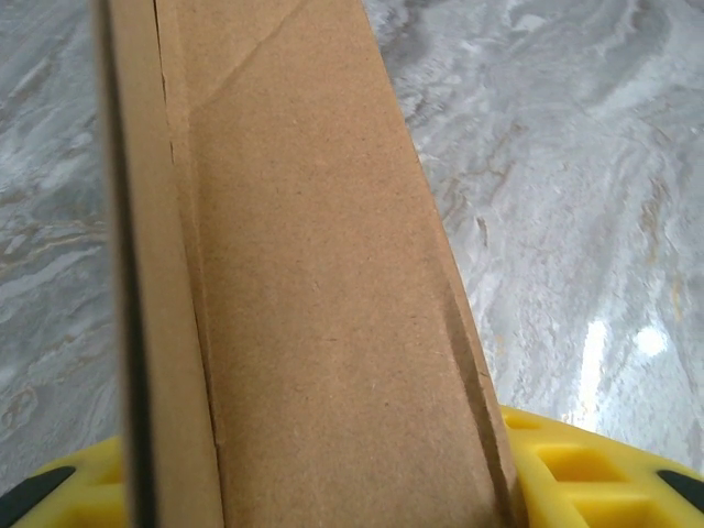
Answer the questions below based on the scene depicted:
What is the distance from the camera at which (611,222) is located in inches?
11.99

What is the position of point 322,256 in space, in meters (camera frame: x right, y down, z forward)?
(-0.006, -0.001, 0.077)

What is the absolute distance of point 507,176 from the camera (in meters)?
0.322

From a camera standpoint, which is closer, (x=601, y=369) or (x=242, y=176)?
(x=242, y=176)

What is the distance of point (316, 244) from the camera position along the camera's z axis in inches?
3.05

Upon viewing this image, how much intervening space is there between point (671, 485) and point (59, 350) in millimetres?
303

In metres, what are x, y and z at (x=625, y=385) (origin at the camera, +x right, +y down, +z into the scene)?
(0.160, 0.072, 0.255)

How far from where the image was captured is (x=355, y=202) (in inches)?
3.19

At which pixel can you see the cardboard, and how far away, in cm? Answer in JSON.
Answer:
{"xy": [320, 276], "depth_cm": 7.6}

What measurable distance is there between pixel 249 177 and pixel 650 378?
10.91 inches

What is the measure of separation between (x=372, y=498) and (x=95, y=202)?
12.62 inches

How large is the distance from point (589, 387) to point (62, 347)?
319 mm

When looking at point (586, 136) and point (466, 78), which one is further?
point (466, 78)

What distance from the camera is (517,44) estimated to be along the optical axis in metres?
0.387

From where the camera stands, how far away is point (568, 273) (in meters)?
0.287

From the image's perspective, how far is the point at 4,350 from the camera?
260mm

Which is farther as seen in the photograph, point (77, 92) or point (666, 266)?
point (77, 92)

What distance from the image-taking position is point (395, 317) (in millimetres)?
74
